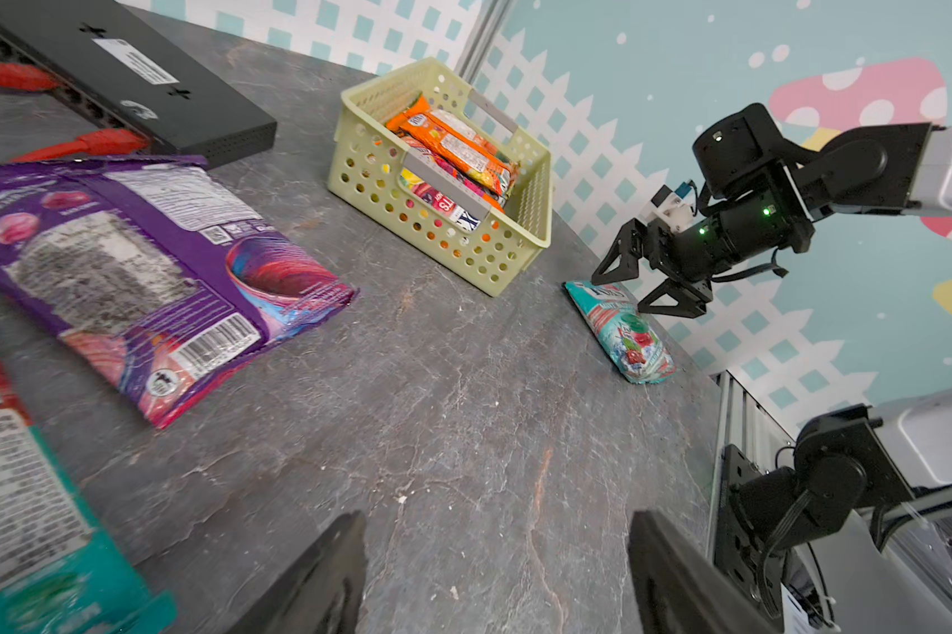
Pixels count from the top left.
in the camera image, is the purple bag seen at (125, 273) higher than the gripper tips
Yes.
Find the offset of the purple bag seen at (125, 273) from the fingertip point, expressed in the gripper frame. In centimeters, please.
18.3 cm left / 2.5 cm up / 11.5 cm forward.
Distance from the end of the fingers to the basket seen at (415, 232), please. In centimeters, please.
30.6 cm.
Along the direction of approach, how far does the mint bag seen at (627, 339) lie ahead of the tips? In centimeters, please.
33.6 cm.
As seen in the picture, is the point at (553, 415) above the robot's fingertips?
Yes.
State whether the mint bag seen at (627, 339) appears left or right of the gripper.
Right.
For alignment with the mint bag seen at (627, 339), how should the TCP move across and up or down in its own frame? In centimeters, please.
16.3 cm right / 13.3 cm down.
